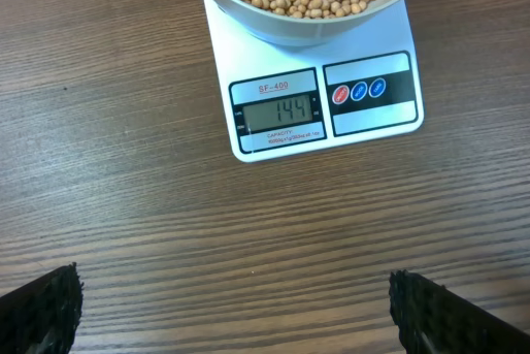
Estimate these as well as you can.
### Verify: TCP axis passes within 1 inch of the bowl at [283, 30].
No.

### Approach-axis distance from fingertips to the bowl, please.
5.3 inches along the approach axis.

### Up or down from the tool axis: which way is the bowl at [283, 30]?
Shift up.

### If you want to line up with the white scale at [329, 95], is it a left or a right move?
Right, that's it.

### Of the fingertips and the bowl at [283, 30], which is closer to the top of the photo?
The bowl at [283, 30] is closer to the top edge than the fingertips.

